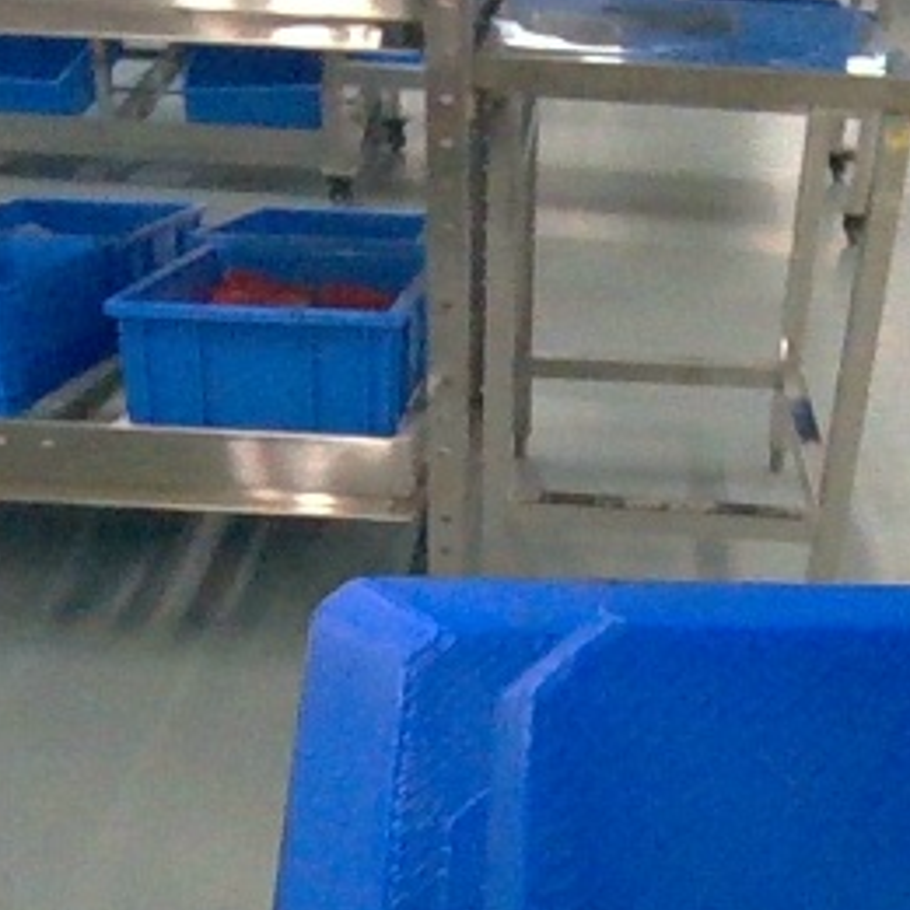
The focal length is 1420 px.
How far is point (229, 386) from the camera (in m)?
1.711
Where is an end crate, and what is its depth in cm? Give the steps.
Position in the image: (271, 334)
Opposite edges: (119, 331), (420, 343)
Span in pixels = √((420 − 119)² + (343 − 331)²) = 301 px
Physical span ≈ 35.7 cm
Distance = focal length × physical span / span in pixels = 1420 × 35.7 / 301 = 168.4 cm
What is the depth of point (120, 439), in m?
1.708
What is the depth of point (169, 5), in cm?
144.2
